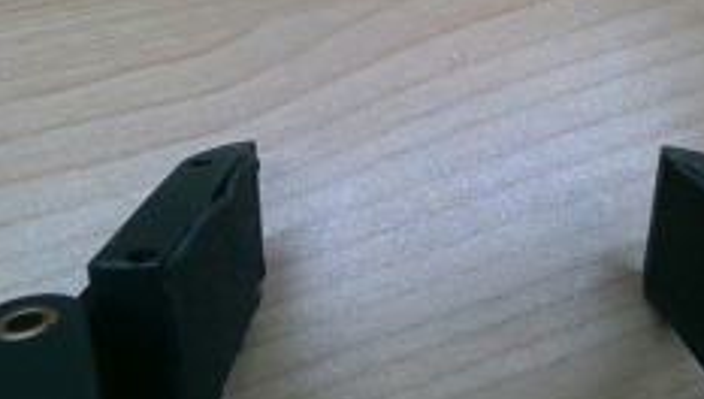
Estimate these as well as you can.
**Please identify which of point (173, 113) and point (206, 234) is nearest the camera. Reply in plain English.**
Point (206, 234), I think.

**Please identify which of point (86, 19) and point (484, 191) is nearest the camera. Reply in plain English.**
Point (484, 191), I think.

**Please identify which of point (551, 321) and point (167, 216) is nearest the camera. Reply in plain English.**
Point (167, 216), I think.

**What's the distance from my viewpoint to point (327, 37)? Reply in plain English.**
The depth is 5 in.

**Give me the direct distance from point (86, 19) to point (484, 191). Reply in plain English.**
Straight line: 3 in.

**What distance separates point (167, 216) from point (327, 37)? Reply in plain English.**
Just about 3 in.

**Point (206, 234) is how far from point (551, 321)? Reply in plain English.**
Just about 2 in.

